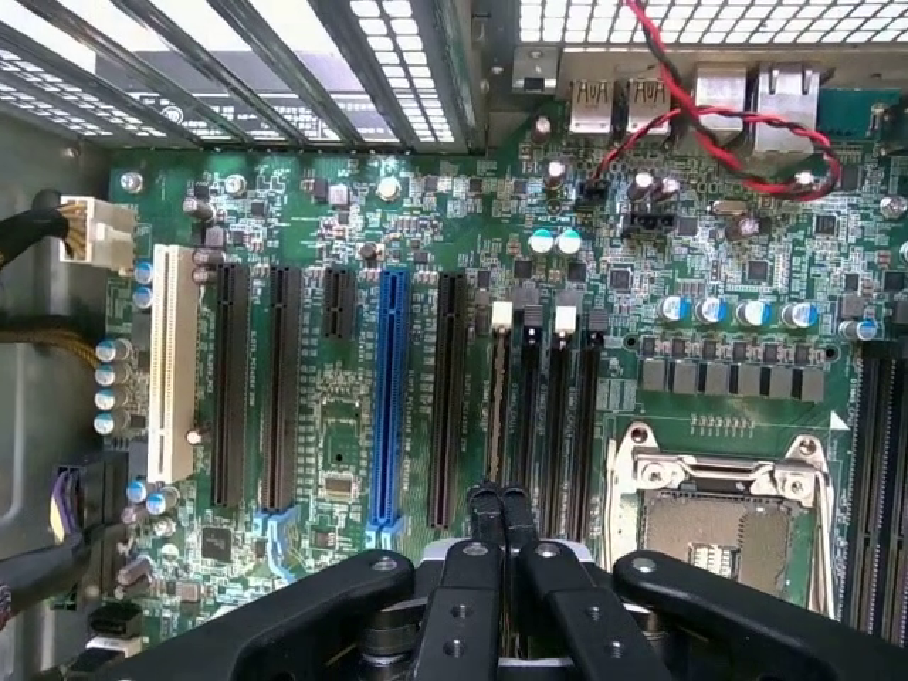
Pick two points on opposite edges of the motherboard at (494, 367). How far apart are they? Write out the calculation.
True size ~ 27.8 cm
Edges: (102, 369), (898, 366)
Size in pixels = sqrt((898 - 102)**2 + (369 - 366)**2) = 796 px
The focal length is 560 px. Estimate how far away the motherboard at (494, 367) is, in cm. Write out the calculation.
Distance from the camera = focal length * true size / size in pixels = 560 * 27.8 / 796 = 19.6 cm
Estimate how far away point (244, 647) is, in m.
0.08
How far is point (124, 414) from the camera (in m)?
0.21
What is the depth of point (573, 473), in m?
0.20
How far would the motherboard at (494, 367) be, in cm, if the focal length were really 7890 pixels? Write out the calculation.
Distance from the camera = focal length * true size / size in pixels = 7890 * 27.8 / 796 = 275.6 cm
